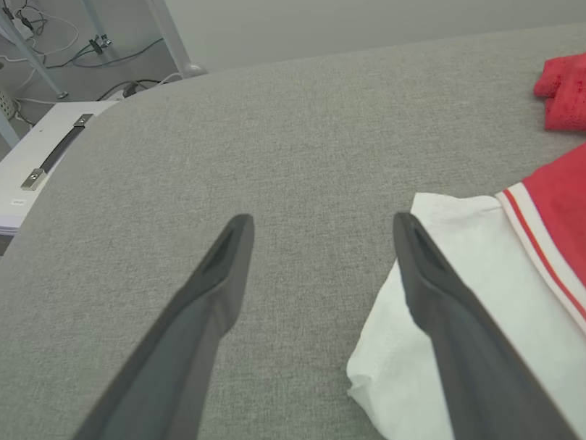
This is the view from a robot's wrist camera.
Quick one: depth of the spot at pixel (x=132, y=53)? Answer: 128.7 centimetres
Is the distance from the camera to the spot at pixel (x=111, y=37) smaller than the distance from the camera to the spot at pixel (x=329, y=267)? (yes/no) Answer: no
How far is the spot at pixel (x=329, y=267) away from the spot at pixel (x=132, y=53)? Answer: 139.9 centimetres
